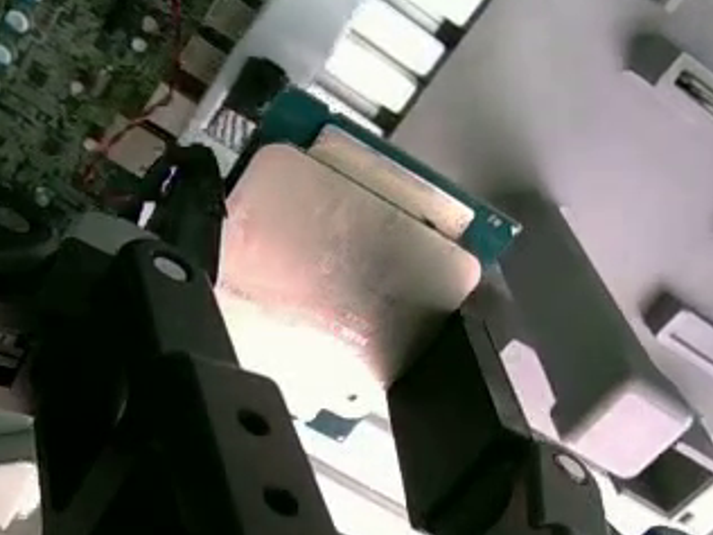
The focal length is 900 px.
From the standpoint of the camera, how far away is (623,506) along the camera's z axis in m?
0.461

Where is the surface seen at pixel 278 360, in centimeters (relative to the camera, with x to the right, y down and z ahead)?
(-1.4, 1.7, 15.9)

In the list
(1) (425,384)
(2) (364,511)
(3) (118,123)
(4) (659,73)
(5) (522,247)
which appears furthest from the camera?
(2) (364,511)

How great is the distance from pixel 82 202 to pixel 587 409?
208 mm

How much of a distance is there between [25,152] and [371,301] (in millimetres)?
231

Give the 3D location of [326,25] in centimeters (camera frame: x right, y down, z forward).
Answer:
(-0.6, -4.6, 17.7)

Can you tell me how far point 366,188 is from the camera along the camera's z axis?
0.147 metres

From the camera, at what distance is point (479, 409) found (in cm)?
13.8

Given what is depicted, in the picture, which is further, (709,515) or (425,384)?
(709,515)

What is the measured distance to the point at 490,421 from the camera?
13.4cm

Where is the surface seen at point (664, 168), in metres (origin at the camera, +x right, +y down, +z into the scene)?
(0.122, -0.039, 0.375)

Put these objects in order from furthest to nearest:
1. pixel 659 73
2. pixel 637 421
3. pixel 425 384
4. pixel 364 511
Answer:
pixel 364 511 → pixel 659 73 → pixel 637 421 → pixel 425 384

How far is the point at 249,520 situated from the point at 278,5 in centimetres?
12.4

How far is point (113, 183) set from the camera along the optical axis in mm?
348

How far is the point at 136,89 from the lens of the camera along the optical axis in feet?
1.086

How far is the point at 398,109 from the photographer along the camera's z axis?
14.20 inches

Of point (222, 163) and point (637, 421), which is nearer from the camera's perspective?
point (222, 163)

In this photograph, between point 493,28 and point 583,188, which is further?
point 583,188

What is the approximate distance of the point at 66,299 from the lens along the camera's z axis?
0.351 feet

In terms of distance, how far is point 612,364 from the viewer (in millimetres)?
262

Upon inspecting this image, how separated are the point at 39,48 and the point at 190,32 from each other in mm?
56

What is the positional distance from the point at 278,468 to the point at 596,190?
316 mm

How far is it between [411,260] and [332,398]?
0.102 ft
